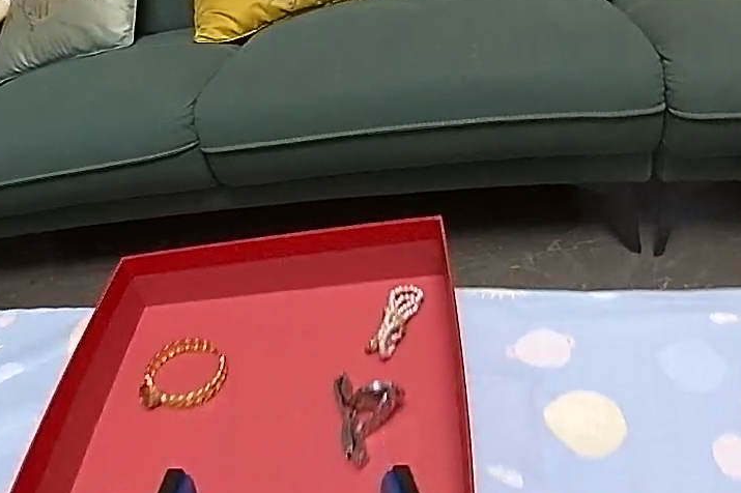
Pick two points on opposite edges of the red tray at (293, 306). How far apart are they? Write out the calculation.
Actual size ≈ 25.5 cm
Opposite edges: (32, 440), (465, 394)
Size in pixels = √((465 - 32)² + (440 - 394)²) = 435 px
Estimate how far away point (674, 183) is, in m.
0.930
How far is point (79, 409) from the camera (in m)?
0.391
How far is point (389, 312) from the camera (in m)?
0.410
